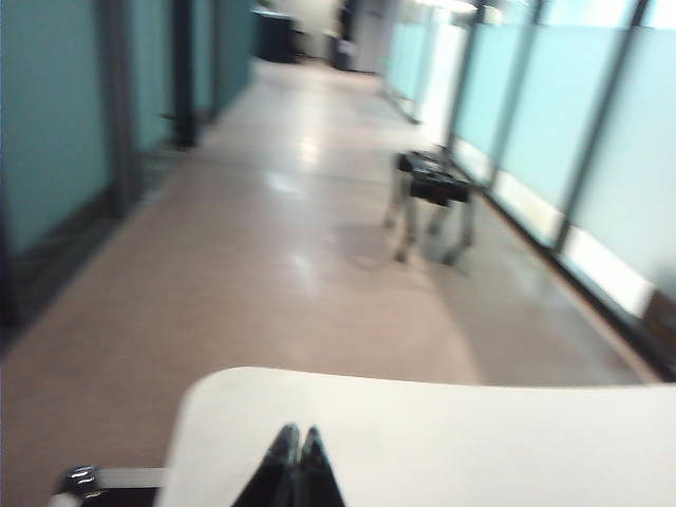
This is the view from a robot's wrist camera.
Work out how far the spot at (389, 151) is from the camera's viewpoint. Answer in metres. 4.06 metres
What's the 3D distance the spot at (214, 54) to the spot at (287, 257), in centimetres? 239 centimetres
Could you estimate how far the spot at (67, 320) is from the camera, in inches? 62 inches
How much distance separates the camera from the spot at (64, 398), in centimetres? 127 centimetres
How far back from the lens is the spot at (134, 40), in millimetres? 2240 millimetres
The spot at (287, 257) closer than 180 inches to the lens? Yes
